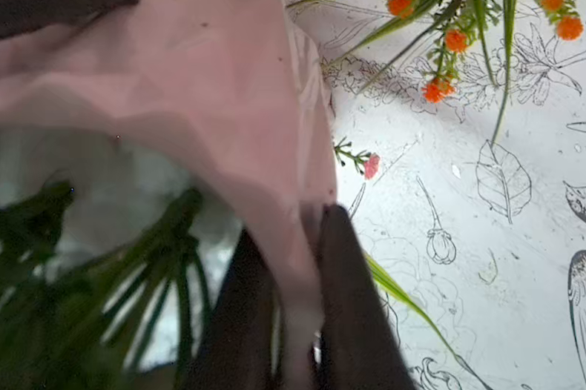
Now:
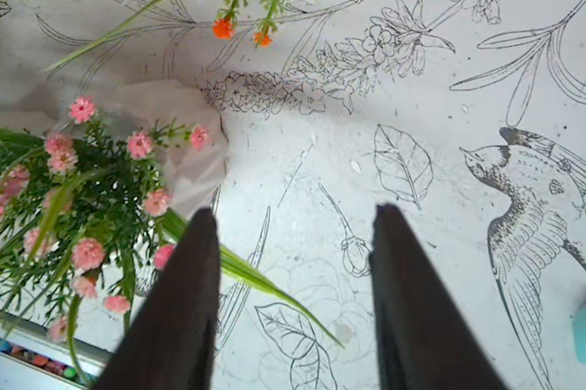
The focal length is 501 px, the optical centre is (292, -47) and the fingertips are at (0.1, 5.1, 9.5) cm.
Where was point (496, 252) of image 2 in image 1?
[576, 278]
